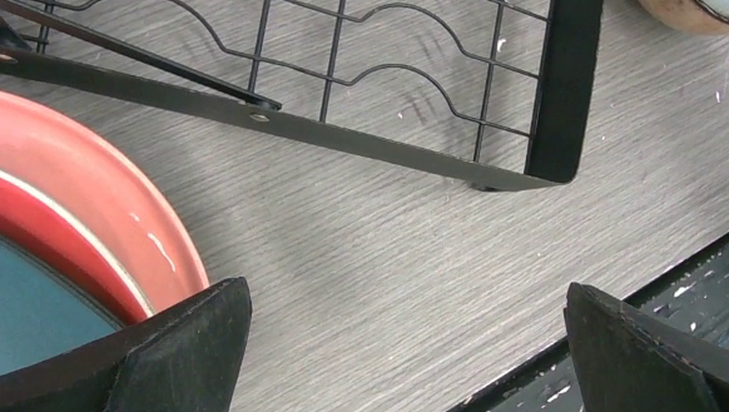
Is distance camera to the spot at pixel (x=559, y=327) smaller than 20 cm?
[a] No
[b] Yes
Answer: [a] No
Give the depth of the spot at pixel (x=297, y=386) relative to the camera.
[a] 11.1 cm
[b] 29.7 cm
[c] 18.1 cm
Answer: [b] 29.7 cm
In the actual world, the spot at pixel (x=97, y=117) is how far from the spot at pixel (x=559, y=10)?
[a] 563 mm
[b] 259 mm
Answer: [b] 259 mm
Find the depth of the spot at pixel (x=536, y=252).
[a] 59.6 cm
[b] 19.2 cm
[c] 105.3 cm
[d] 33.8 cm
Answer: [d] 33.8 cm
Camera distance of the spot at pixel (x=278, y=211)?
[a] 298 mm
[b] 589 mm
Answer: [a] 298 mm
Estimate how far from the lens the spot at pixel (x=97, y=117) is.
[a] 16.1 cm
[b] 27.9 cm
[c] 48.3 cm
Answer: [b] 27.9 cm
